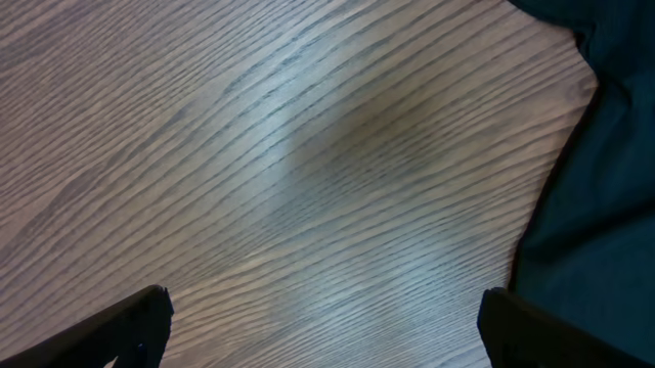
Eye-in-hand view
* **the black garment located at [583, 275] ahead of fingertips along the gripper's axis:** 13.3 cm
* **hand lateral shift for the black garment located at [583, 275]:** 20.1 cm to the right
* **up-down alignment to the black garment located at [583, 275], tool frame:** 10.1 cm down
